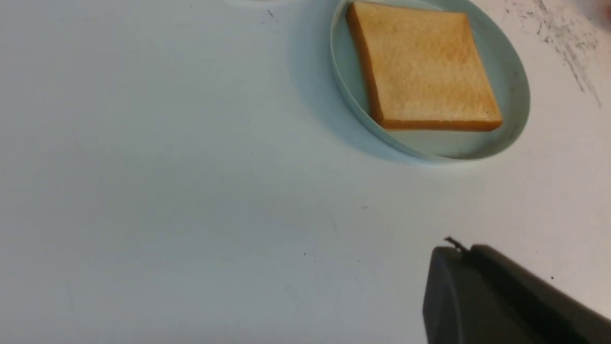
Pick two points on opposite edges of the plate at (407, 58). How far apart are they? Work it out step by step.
True size ≈ 17.8 cm
Edge pixels: (335, 10), (520, 133)
Apparent size = √((520 - 335)² + (133 - 10)²) = 222 px
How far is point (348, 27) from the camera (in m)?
0.39
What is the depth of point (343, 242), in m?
0.32
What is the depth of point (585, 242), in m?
0.39
